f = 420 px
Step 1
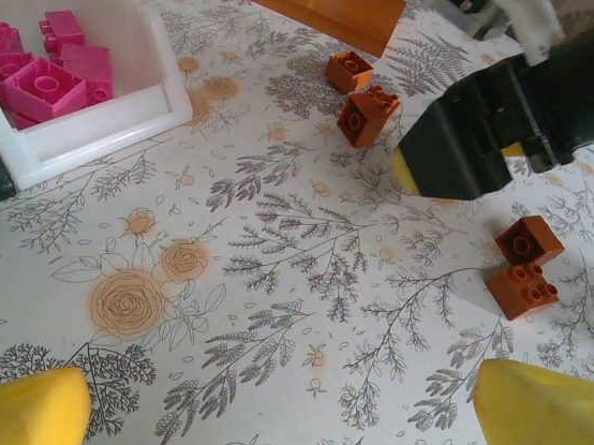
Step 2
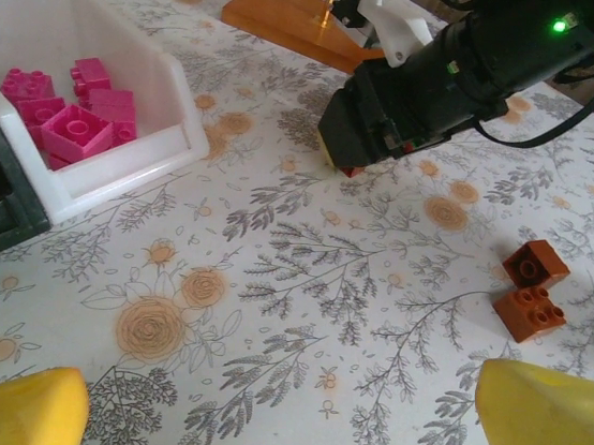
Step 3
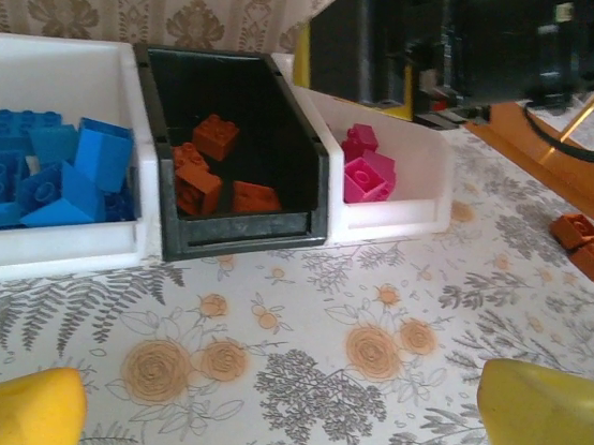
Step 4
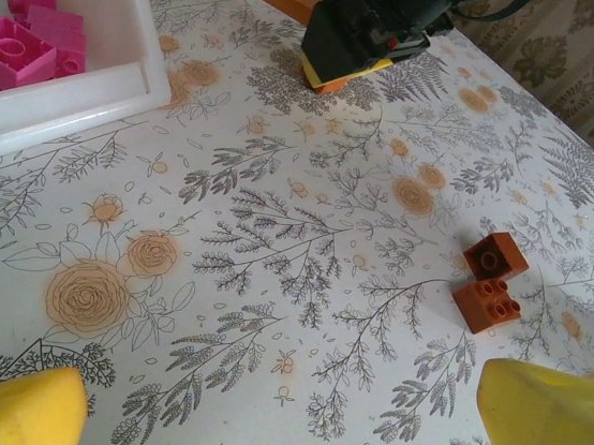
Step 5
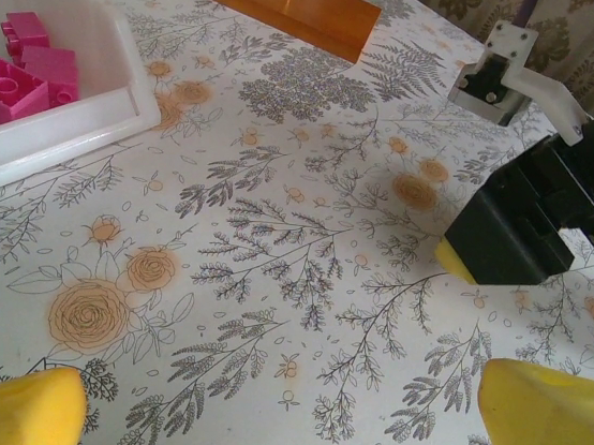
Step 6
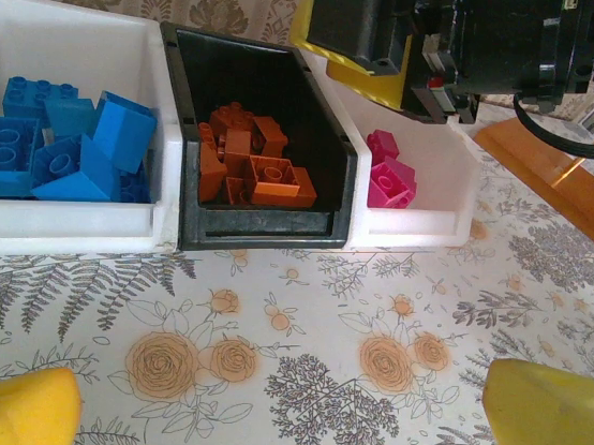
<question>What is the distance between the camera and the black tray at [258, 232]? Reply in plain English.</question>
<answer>27 cm, roughly.</answer>
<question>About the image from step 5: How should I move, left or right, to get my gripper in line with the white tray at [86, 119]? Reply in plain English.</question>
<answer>Easy: left.</answer>
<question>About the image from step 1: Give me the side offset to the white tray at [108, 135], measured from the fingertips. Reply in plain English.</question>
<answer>Best guess: 10 cm to the left.</answer>
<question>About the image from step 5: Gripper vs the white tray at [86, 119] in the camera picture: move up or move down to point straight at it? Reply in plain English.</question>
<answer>Camera frame says up.</answer>
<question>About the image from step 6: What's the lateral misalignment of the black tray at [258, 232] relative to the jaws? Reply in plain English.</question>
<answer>Close to 1 cm to the left.</answer>
